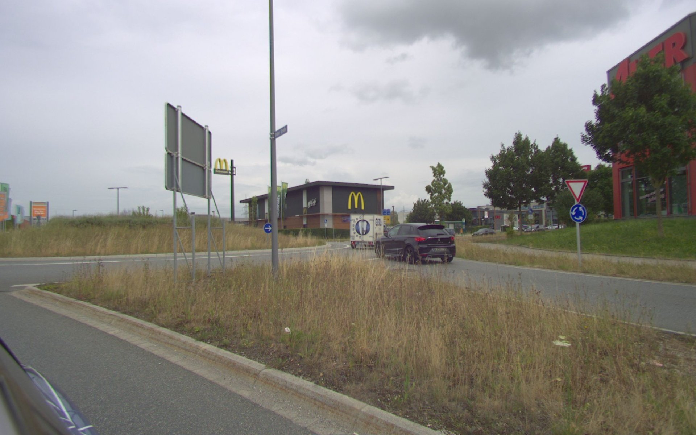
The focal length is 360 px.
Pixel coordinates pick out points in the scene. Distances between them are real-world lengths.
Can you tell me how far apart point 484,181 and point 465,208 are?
43.8 meters

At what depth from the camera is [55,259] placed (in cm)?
1402

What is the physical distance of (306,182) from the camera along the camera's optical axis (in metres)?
72.7

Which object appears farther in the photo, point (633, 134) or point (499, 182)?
point (499, 182)

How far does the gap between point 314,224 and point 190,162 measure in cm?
5678

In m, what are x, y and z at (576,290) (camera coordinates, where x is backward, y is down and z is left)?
(-7.57, 1.50, -4.90)

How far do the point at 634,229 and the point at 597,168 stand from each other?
2933 cm

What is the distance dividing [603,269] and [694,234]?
8.04 meters

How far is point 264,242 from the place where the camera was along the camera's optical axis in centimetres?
2269

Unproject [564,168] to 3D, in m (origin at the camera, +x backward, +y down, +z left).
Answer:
(-35.27, -4.51, -21.64)

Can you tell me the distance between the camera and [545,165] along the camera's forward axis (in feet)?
93.1

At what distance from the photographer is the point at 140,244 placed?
678 inches

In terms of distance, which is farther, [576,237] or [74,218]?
[74,218]

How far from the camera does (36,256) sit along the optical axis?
46.9 feet

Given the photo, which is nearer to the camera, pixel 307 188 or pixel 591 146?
pixel 591 146

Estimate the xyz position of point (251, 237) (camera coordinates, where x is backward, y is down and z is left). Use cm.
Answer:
(-2349, 133, 591)

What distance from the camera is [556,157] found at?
33566mm

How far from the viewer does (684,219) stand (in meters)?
18.4

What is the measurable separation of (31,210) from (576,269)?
75.9m

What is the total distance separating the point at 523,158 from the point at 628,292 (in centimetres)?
2269

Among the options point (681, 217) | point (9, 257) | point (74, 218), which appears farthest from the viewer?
point (74, 218)

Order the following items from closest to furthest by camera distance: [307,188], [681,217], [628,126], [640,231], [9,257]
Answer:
[9,257], [628,126], [640,231], [681,217], [307,188]

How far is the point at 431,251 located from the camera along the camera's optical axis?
12030 millimetres
